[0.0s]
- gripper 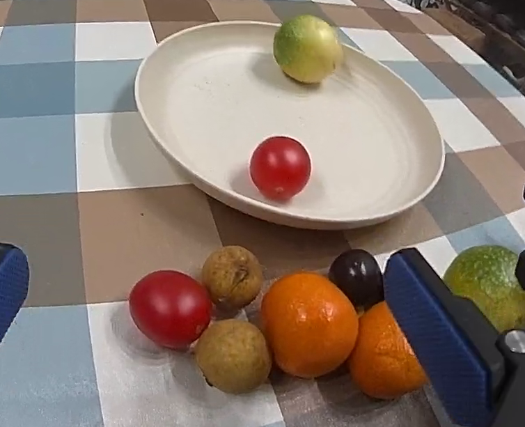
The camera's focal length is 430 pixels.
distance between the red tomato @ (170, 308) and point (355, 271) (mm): 88
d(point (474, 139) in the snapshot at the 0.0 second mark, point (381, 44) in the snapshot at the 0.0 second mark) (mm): 162
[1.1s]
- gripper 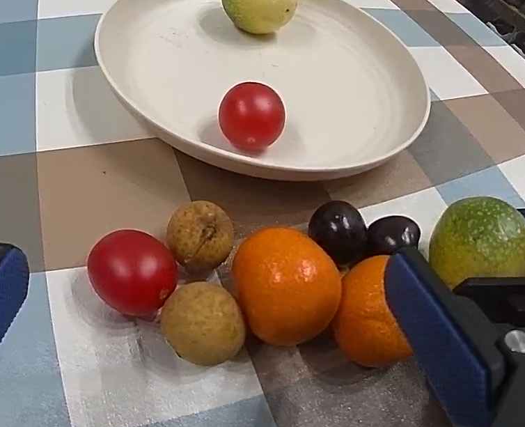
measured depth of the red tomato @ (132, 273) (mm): 149
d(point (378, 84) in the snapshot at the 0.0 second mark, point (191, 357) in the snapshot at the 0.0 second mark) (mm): 265
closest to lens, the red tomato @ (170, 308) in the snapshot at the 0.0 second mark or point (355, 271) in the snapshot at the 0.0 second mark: red tomato @ (170, 308) in the snapshot at the 0.0 second mark
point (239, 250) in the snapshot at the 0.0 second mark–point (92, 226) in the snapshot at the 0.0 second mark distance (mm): 80
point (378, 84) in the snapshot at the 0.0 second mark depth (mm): 340
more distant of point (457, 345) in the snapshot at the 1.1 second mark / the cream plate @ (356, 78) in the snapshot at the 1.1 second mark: cream plate @ (356, 78) in the snapshot at the 1.1 second mark
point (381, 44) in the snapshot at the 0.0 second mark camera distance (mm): 439
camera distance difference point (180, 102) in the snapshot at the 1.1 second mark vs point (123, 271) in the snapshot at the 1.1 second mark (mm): 92
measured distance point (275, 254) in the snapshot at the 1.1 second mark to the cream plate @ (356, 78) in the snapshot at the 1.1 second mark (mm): 187
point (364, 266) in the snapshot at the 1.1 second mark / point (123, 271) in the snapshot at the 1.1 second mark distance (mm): 91
